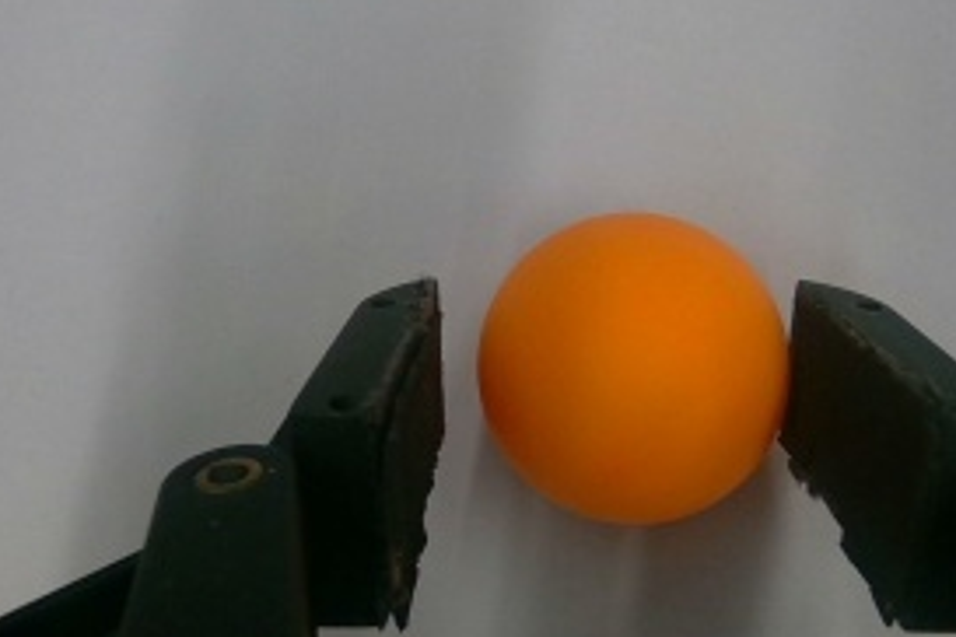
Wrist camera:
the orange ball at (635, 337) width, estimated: 1.4in
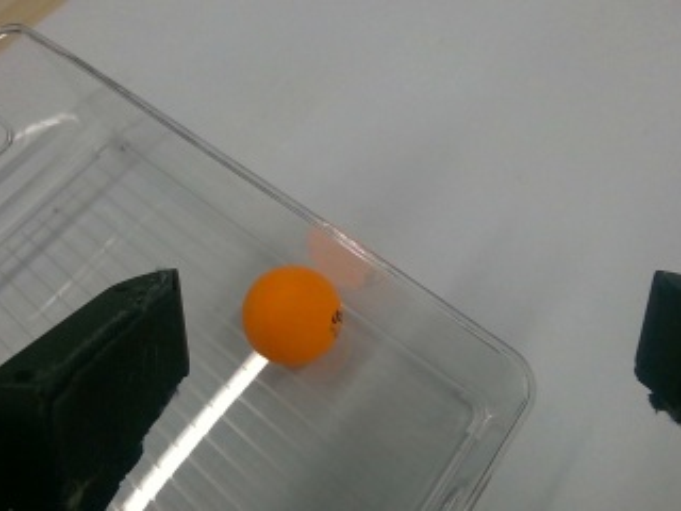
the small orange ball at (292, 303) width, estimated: 1.5in
